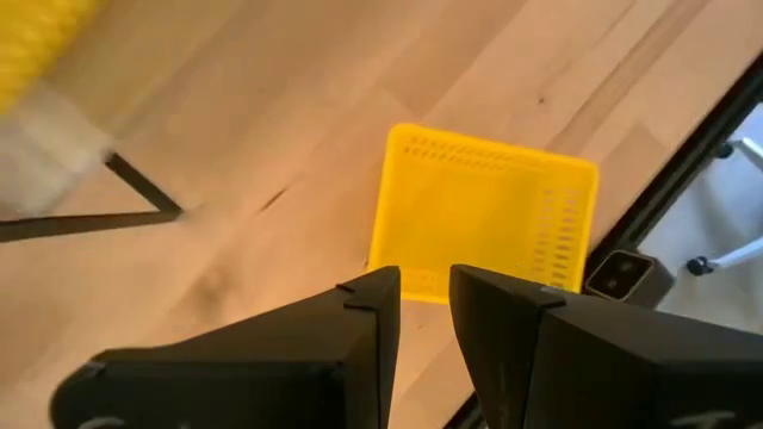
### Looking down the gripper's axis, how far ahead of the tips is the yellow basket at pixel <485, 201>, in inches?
8.7 inches

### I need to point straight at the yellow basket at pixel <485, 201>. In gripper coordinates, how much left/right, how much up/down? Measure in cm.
7.6 centimeters to the right; 4.4 centimeters down

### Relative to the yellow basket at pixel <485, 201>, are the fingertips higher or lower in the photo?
lower

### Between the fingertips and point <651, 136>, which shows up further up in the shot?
point <651, 136>

